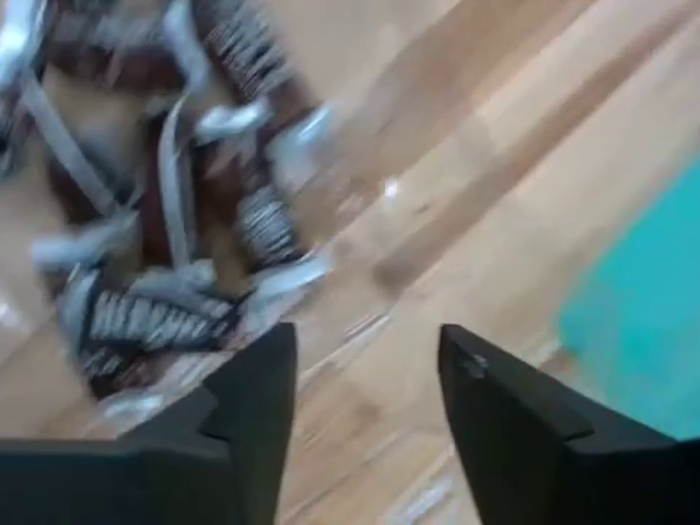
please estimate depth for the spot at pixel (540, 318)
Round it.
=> 26 cm
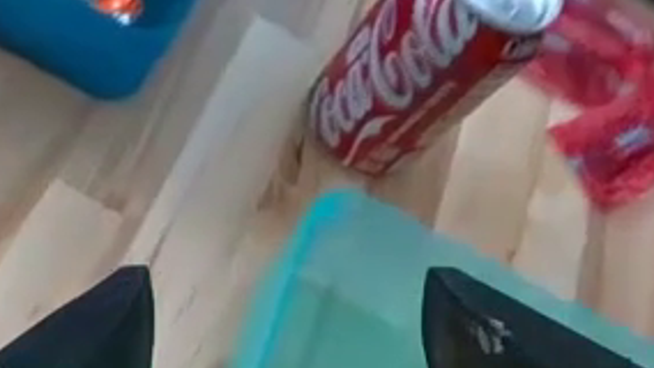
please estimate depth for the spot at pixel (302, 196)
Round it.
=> 37 cm
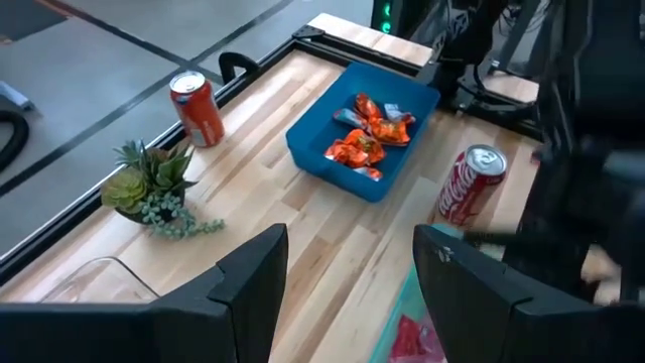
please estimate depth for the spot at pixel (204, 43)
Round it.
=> 236 cm
